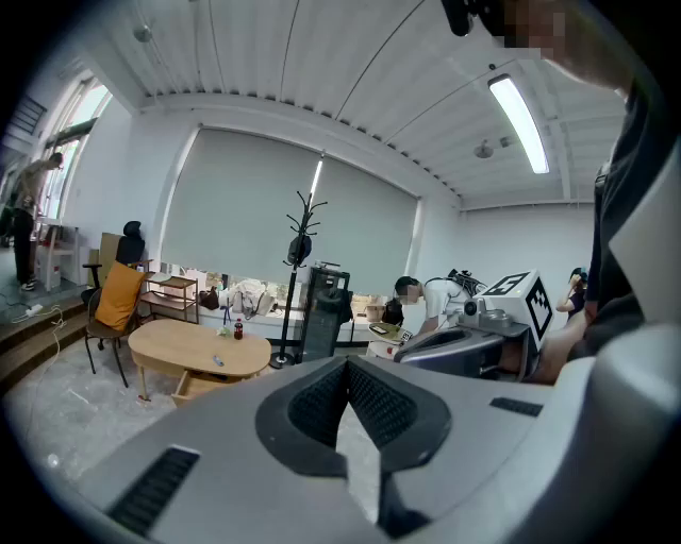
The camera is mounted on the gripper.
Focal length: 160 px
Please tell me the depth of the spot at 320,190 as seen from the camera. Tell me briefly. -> The depth of the spot at 320,190 is 199.6 centimeters.
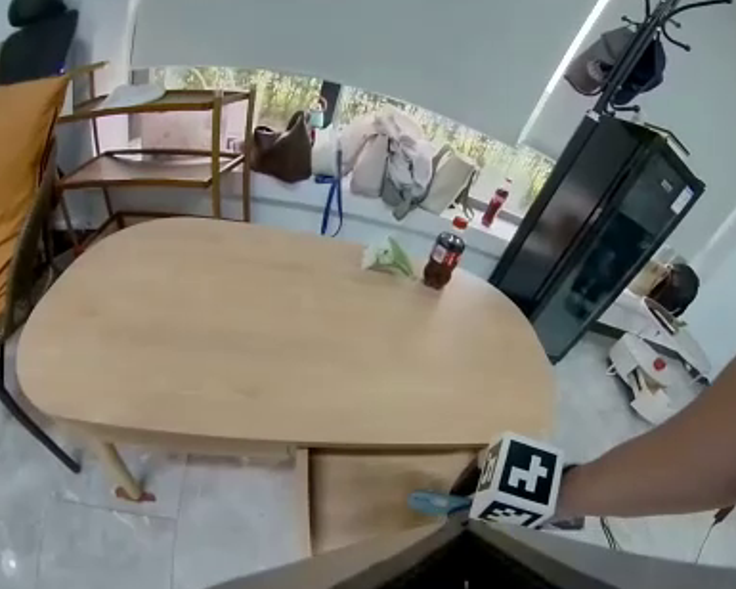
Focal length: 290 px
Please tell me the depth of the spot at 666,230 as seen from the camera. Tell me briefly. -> The depth of the spot at 666,230 is 76.9 centimeters.
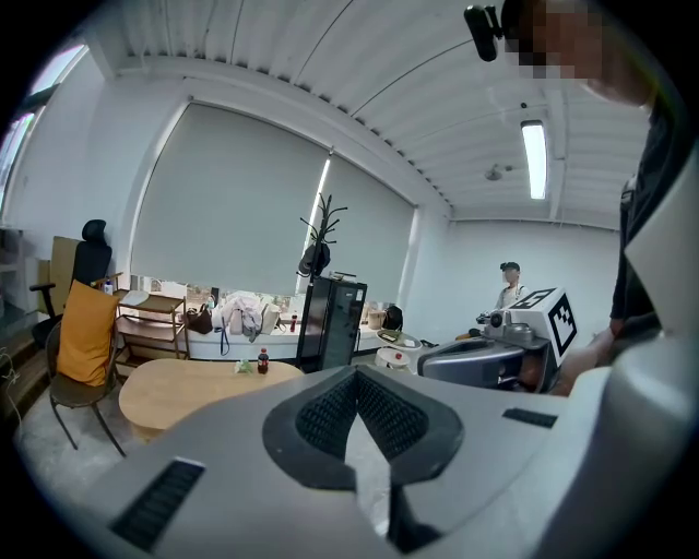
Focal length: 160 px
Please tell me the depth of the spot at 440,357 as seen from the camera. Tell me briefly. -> The depth of the spot at 440,357 is 14.9 centimeters.
